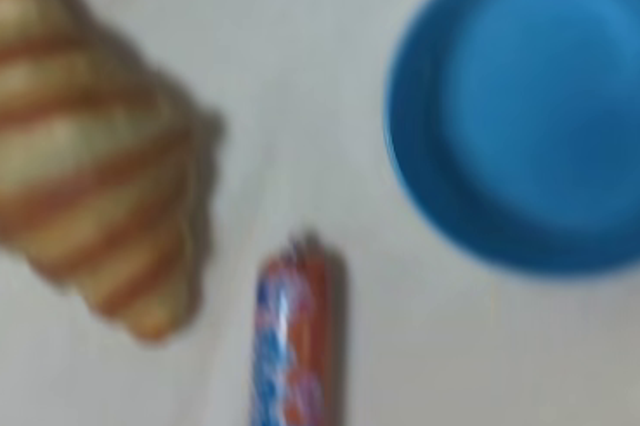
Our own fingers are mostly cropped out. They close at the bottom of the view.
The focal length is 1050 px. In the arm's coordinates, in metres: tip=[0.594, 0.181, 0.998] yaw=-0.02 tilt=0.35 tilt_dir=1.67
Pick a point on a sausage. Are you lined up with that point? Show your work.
Sausage: at (290, 409)
Where the gripper would land: (314, 203)
Gap right in the image ≈ -0.010 m
Gap up in the image ≈ -0.071 m
Image right, in the arm's axes = (cos(yaw), sin(yaw)) = (cos(-0.02), sin(-0.02)) = (1.000, -0.020)
Image up, in the arm's axes = (-sin(yaw), cos(yaw)) = (0.020, 1.000)
Move = gap right * image right + gap up * image up = -0.010 * (1.000, -0.020) + (-0.071) * (0.020, 1.000) = (-0.011, -0.071) m
Goal = tip + move = (0.594, 0.181) + (-0.011, -0.071) = (0.583, 0.110) m
Distance to move = sqrt((-0.011)^2 + (-0.071)^2) = 0.072 m
Lined up (within 0.02 m)? 0.072 >= 0.02, so no
